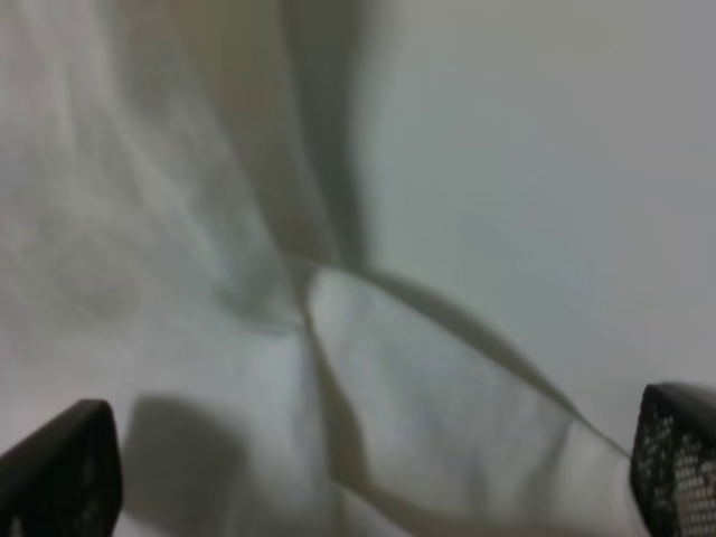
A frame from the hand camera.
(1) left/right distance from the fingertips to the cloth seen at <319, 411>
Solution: left 1.1 cm
